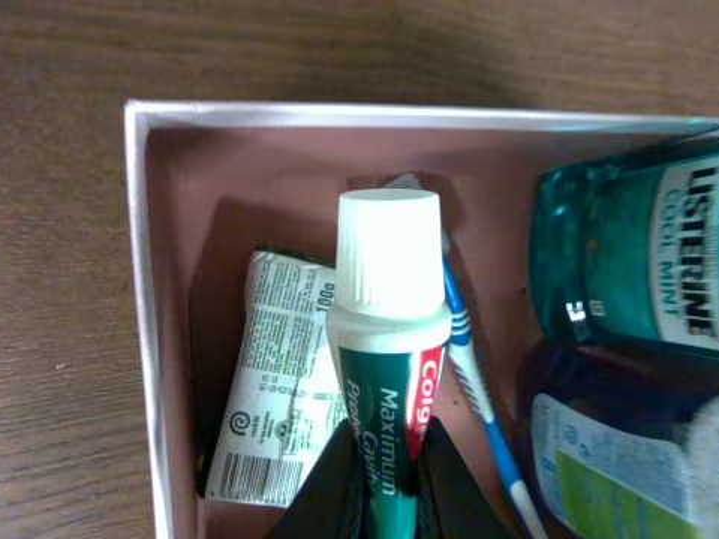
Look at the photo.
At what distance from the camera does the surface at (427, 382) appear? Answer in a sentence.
The distance from the camera to the surface at (427, 382) comes out to 0.077 meters.
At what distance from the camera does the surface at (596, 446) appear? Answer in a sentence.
The distance from the camera to the surface at (596, 446) comes out to 0.170 meters.
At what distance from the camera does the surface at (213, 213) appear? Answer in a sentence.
The distance from the camera to the surface at (213, 213) comes out to 0.193 meters.
